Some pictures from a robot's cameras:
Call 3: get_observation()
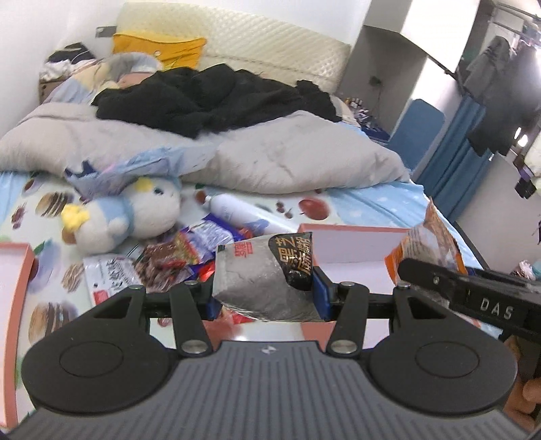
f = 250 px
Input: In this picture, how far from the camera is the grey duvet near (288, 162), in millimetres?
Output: About 704 mm
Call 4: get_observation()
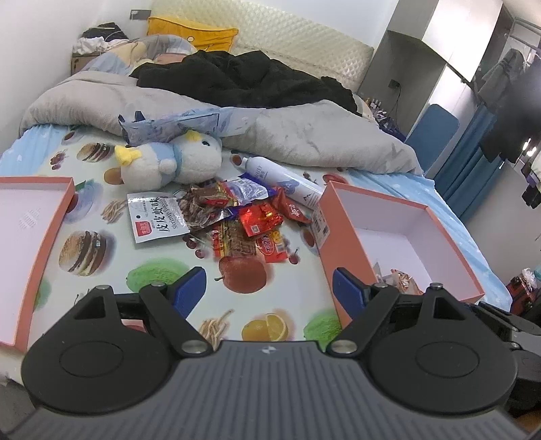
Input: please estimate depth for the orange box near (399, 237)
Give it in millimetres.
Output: About 647 mm
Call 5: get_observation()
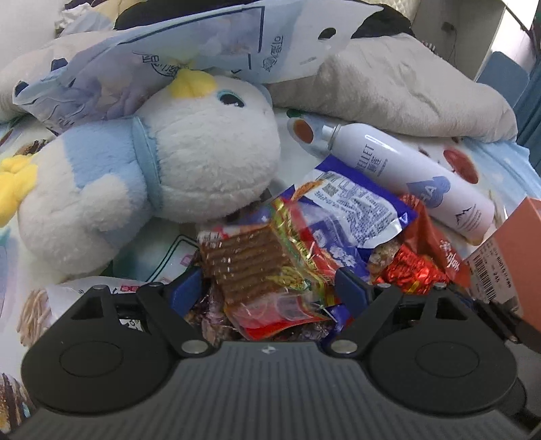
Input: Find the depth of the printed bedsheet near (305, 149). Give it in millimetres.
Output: About 288 mm
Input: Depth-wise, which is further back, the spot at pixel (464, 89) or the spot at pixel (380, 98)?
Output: The spot at pixel (464, 89)
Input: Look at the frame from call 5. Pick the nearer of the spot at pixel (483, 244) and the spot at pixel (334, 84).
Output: The spot at pixel (483, 244)
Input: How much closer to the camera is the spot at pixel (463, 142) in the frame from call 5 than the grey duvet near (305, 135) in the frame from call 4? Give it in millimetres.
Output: 368 mm
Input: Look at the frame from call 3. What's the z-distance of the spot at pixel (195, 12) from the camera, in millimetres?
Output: About 1272 mm
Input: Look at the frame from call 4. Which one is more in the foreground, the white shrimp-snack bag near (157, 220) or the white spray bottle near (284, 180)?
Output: The white shrimp-snack bag
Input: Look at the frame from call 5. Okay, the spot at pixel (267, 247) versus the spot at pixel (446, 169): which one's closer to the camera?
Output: The spot at pixel (267, 247)
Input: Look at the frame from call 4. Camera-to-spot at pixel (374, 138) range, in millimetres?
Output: About 866 mm
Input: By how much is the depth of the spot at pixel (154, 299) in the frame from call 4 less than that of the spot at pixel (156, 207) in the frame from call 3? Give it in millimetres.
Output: 342 mm
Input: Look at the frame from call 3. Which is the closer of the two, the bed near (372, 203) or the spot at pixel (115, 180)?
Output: The spot at pixel (115, 180)
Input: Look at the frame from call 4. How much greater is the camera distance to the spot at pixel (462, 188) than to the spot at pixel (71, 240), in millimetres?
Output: About 1670 mm
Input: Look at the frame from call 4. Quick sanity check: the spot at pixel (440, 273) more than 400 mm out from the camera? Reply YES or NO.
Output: YES
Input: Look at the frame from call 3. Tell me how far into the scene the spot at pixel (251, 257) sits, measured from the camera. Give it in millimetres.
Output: About 128 mm
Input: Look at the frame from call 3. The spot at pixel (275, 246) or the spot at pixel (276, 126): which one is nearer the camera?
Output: The spot at pixel (275, 246)
